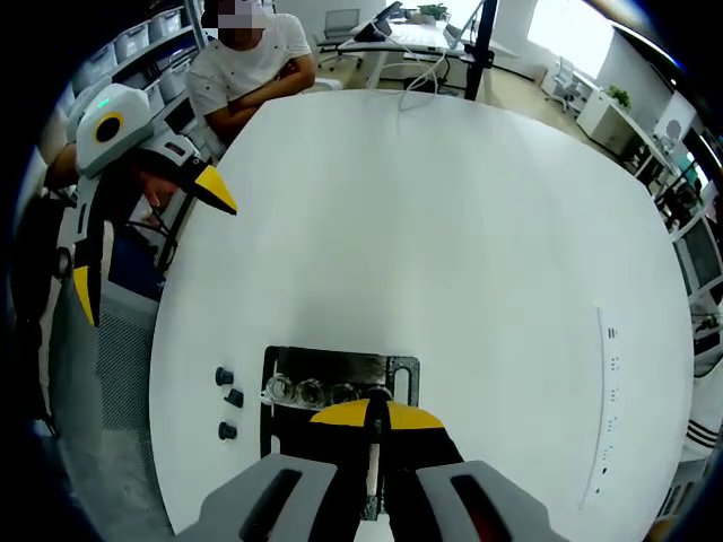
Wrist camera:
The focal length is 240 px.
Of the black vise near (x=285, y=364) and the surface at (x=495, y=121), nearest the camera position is the black vise near (x=285, y=364).
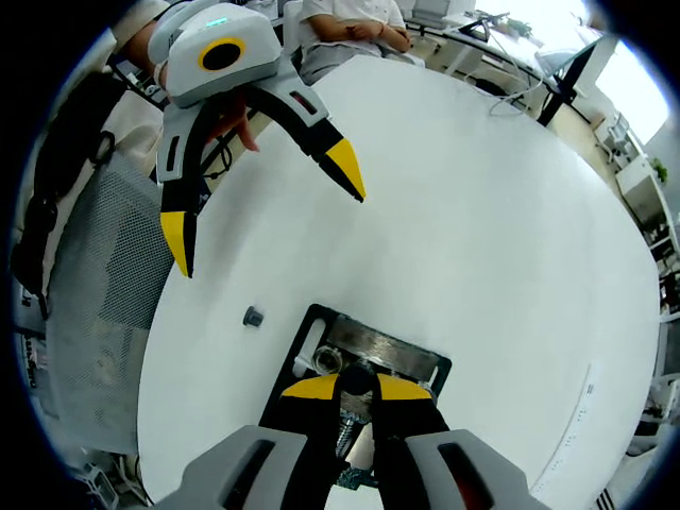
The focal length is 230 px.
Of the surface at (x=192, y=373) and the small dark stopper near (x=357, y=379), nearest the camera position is the small dark stopper near (x=357, y=379).
